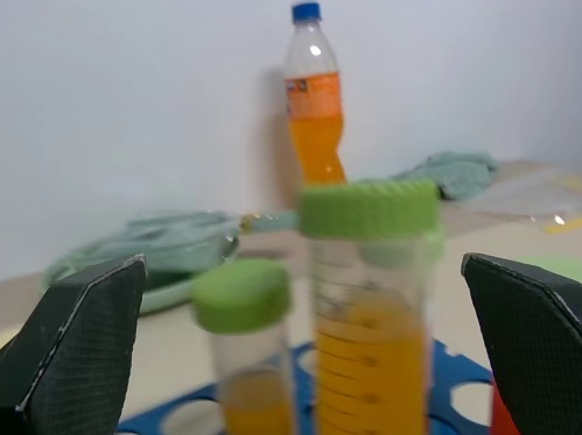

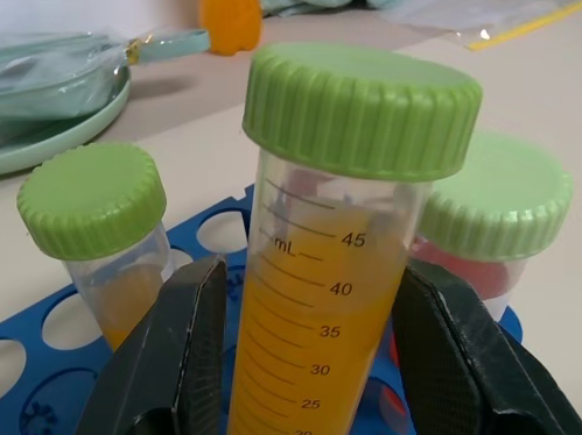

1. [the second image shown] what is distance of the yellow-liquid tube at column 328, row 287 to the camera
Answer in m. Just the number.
0.077
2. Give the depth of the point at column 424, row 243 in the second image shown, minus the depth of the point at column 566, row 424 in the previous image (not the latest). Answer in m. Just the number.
0.030
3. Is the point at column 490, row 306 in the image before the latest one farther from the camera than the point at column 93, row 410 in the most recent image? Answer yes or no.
Yes
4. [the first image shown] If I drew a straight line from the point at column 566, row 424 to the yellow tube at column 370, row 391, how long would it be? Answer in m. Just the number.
0.048
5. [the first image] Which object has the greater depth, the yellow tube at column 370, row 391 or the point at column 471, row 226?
point at column 471, row 226
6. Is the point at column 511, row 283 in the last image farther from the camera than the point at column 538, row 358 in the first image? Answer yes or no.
Yes
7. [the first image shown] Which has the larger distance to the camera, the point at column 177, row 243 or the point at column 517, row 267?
point at column 177, row 243
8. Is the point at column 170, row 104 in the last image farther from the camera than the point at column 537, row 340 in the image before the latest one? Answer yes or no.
Yes
